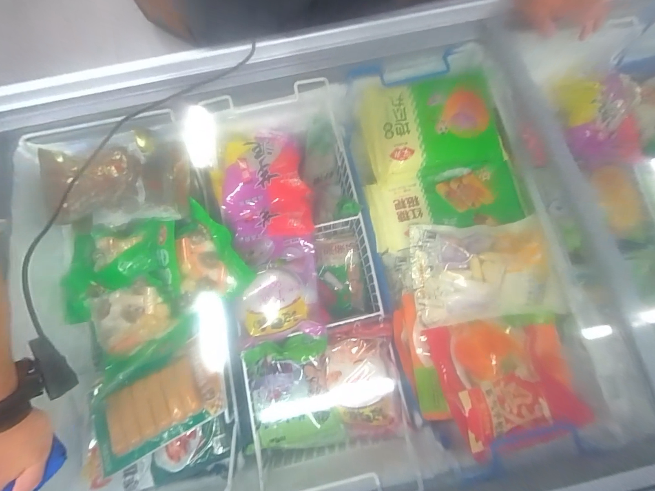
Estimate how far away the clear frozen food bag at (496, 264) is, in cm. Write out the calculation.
Edges: (410, 277), (549, 261)
Actual size ≈ 23.8 cm
Apparent size = √((549 − 410)² + (277 − 261)²) = 140 px
Focal length ≈ 290 px
Distance = focal length × actual size / apparent size = 290 × 23.8 / 140 = 49.3 cm
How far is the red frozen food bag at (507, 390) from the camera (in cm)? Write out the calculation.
Edges: (484, 321), (530, 444)
Actual size ≈ 20.9 cm
Apparent size = √((530 − 484)² + (444 − 321)²) = 131 px
Distance = focal length × actual size / apparent size = 290 × 20.9 / 131 = 46.3 cm
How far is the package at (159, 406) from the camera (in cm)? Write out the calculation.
Edges: (95, 438), (224, 364)
Actual size ≈ 26.6 cm
Apparent size = √((224 − 95)² + (438 − 364)²) = 149 px
Distance = focal length × actual size / apparent size = 290 × 26.6 / 149 = 51.8 cm
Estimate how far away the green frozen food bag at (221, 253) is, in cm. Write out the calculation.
Edges: (188, 200), (243, 291)
Actual size ≈ 19.5 cm
Apparent size = √((243 − 188)² + (291 − 200)²) = 106 px
Distance = focal length × actual size / apparent size = 290 × 19.5 / 106 = 53.3 cm
